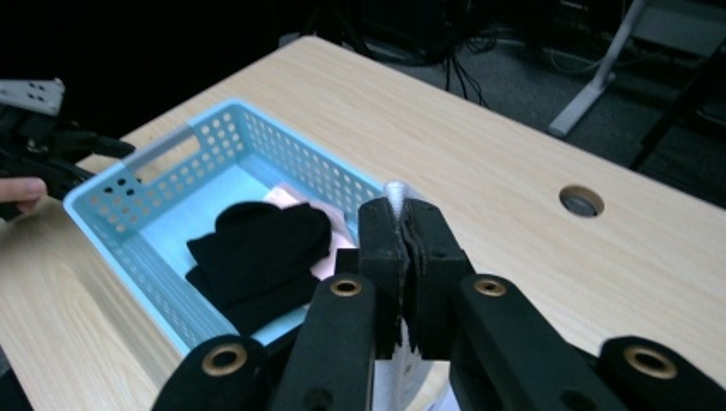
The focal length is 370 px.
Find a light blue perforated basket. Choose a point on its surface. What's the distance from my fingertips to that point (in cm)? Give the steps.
Where the fingertips would meet: at (391, 226), depth ≈ 11.2 cm
Light blue perforated basket: at (139, 213), depth ≈ 41.7 cm
Forward = object depth - fingertip depth = 41.7 - 11.2 = 30.5 cm
Right of the fingertips ≈ -26.0 cm
Down from the fingertips ≈ 0.3 cm
Total distance = √(forward² + right² + down²) = √(30.5² + (-26.0)² + 0.3²) = 40.1 cm
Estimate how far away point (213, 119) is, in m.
0.434
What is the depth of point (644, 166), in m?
1.319
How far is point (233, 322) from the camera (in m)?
0.347
